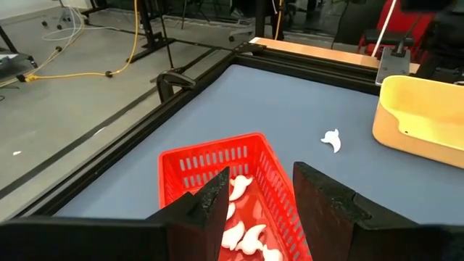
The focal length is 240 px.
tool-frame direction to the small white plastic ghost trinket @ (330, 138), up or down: down
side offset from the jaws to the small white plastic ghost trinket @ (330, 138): right 12.2 centimeters
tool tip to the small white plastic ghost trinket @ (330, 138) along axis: 20.3 centimeters
